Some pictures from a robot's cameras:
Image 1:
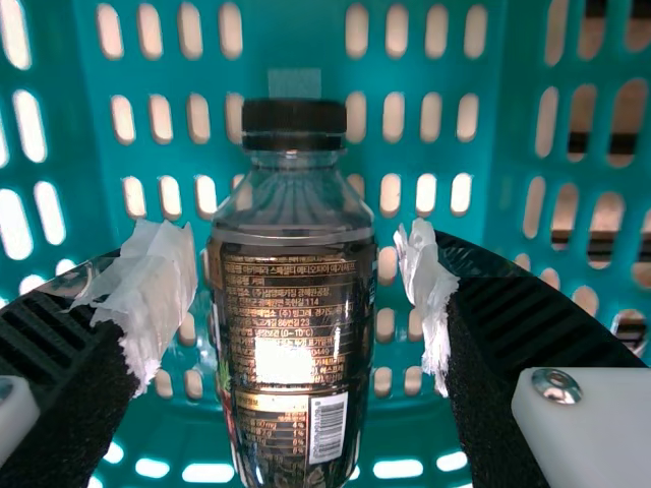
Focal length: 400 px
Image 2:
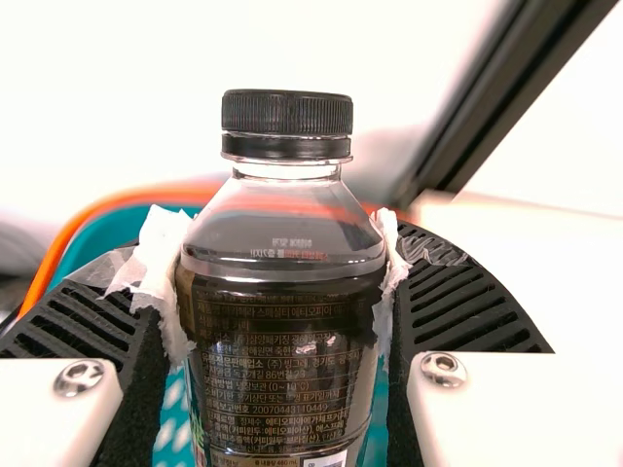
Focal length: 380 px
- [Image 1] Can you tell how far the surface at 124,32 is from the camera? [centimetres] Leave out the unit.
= 17.1
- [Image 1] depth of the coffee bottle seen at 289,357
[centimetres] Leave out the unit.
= 14.0
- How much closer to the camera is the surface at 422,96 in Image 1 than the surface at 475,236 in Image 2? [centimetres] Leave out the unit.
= 16.6
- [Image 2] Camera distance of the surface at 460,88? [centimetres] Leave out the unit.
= 31.8
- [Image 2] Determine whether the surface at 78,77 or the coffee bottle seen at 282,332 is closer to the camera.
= coffee bottle seen at 282,332
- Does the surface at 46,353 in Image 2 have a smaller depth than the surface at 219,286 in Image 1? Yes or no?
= Yes.
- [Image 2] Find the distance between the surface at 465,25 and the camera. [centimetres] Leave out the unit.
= 27.9
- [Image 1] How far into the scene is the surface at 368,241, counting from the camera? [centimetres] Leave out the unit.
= 14.1
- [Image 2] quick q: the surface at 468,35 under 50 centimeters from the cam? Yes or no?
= Yes.
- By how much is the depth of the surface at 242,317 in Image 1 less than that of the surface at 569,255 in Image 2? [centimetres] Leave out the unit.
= 21.4
